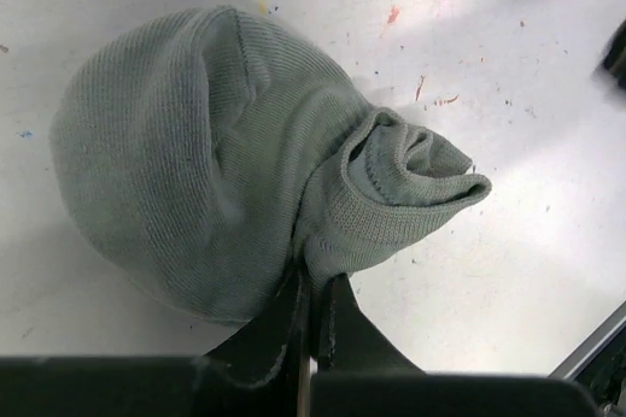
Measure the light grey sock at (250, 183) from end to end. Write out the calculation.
Real span ≈ 8.7 cm
Edges: (84, 65), (367, 266)
Span in the image = √((367 - 84)² + (266 - 65)²) = 347 px
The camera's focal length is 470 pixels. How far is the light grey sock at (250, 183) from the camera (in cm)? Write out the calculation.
Distance from the camera = focal length · real span / span in the image = 470 · 8.7 / 347 = 11.8 cm
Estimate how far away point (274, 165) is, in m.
0.127
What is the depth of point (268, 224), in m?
0.129
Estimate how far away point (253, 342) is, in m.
0.087
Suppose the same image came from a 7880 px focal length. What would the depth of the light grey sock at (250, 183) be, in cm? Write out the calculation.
Distance from the camera = focal length · real span / span in the image = 7880 · 8.7 / 347 = 197.6 cm
